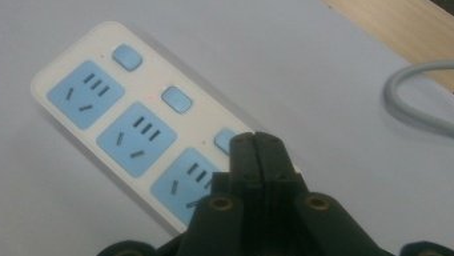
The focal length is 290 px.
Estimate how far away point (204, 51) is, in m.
0.220
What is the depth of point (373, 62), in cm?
23.0
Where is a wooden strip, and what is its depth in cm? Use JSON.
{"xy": [405, 18], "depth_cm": 27.3}
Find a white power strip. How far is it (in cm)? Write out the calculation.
Position in the image: (79, 58)
Opposite edges: (103, 160), (179, 69)
Apparent span = sqrt((179 - 103)^2 + (160 - 69)^2) = 119 px
True span: about 7.1 cm
Distance from the camera = focal length * true span / apparent span = 290 * 7.1 / 119 = 17.3 cm
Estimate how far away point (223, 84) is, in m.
0.213
